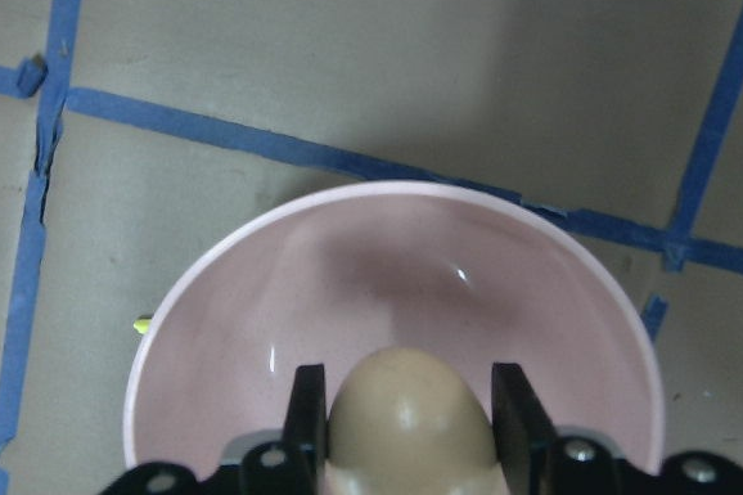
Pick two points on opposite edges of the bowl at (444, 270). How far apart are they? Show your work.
Real span ≈ 13.5 cm
Edge pixels: (148, 331), (640, 324)
Span in the image = √((640 − 148)² + (331 − 324)²) = 492 px
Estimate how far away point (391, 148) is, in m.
0.220
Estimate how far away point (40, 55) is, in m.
0.214
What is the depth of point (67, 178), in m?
0.223
